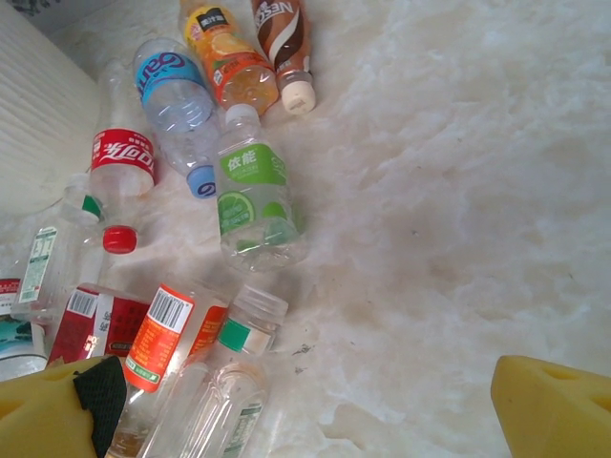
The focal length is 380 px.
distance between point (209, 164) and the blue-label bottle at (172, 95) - 86 mm
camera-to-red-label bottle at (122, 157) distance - 379 mm
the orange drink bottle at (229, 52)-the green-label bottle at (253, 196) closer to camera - the green-label bottle
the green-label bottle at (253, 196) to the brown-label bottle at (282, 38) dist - 173 mm
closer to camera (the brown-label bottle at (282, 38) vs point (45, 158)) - the brown-label bottle at (282, 38)
